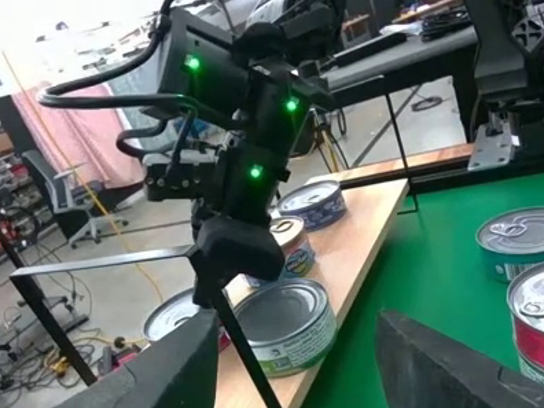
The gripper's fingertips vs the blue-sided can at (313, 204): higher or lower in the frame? lower
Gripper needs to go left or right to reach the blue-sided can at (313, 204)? right
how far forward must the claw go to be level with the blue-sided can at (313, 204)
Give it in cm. approximately 42.5 cm
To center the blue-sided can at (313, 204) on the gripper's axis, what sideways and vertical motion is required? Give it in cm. right by 5.5 cm, then down by 7.5 cm
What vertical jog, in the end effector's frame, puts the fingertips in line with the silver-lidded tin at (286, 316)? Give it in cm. down by 11.0 cm
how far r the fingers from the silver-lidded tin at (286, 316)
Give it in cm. approximately 23.5 cm
